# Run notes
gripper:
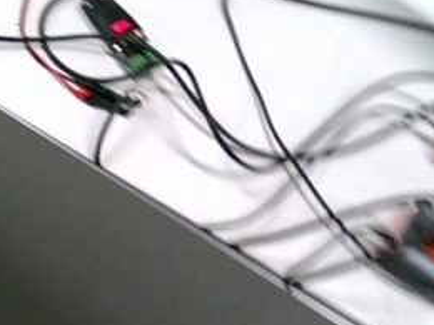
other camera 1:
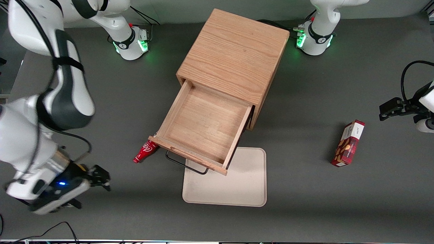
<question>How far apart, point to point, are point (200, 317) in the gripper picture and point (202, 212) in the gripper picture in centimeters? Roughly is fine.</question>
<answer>Approximately 9 cm.</answer>
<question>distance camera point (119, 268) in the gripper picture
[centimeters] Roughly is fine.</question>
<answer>Approximately 52 cm.</answer>
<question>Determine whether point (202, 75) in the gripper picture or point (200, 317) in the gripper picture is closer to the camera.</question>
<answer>Point (200, 317) in the gripper picture.</answer>
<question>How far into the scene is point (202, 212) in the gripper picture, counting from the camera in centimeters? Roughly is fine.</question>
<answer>Approximately 56 cm.</answer>
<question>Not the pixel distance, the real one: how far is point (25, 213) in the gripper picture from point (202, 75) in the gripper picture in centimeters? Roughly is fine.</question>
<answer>Approximately 21 cm.</answer>
